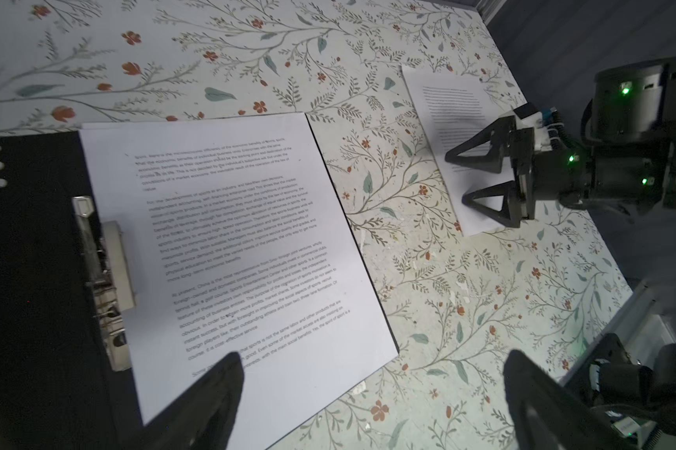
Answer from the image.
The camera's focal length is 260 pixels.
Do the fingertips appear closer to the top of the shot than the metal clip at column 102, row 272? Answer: No.
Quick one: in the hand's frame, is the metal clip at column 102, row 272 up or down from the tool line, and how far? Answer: Down: 4.5 cm.
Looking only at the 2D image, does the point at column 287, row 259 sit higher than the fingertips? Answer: Yes.
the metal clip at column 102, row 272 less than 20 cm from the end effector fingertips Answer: No.
